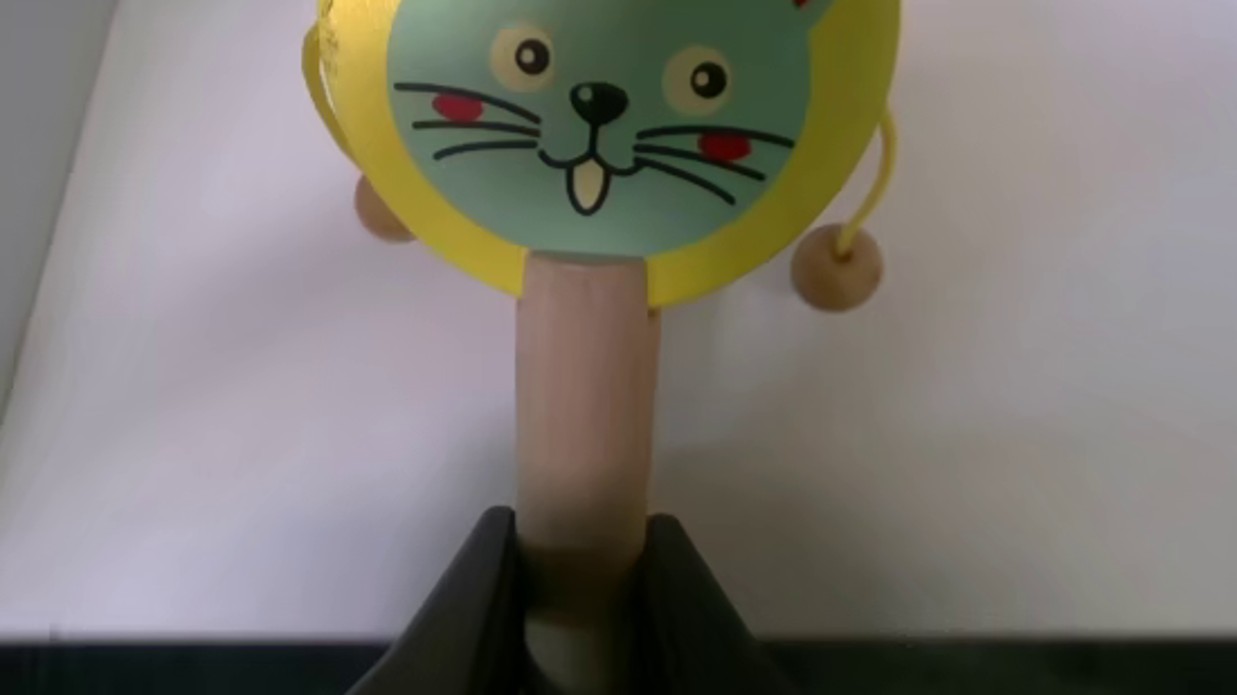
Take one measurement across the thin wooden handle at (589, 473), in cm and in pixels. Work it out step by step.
Physical size ≈ 1.5 cm
Edges: (518, 473), (648, 473)
Apparent size = 648 - 518 = 130 px
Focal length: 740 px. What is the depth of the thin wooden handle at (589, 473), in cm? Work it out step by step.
Depth = focal length × physical size / apparent size = 740 × 1.5 / 130 = 8.5 cm
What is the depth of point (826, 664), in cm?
10.6
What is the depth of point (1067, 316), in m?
0.12
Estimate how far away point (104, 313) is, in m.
0.14
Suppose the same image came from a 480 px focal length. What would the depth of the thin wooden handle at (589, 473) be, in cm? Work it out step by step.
Depth = focal length × physical size / apparent size = 480 × 1.5 / 130 = 5.5 cm
